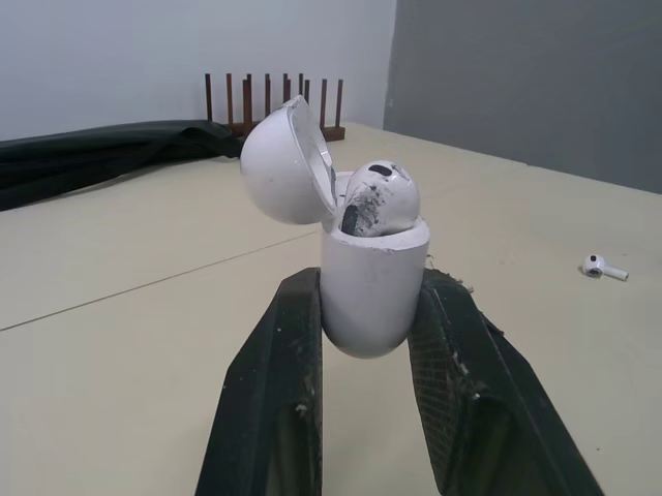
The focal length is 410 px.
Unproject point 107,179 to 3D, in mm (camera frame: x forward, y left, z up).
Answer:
(454, 255, 79)

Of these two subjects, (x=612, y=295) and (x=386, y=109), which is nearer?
(x=612, y=295)

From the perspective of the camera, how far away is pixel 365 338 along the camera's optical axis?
80 millimetres

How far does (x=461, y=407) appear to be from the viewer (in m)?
0.061

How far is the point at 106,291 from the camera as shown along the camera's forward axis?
0.252 metres

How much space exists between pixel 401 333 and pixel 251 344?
0.100 feet

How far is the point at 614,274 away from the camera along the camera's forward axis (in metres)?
0.299

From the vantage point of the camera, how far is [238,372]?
0.065 m

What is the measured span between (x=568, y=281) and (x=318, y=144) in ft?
0.911

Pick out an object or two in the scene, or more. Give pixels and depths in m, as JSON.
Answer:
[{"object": "white earbud case", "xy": [371, 284], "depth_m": 0.075}]

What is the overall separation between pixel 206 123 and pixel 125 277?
13.85 inches

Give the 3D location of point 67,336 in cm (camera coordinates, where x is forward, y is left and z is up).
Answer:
(21.3, 14.0, -4.6)

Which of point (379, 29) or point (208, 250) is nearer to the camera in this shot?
point (208, 250)

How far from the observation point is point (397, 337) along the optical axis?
81mm

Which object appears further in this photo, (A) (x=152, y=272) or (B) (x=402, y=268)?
(A) (x=152, y=272)

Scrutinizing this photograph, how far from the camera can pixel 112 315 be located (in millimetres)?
230

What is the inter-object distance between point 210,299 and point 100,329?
0.202 ft

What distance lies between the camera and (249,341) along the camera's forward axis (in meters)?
0.068
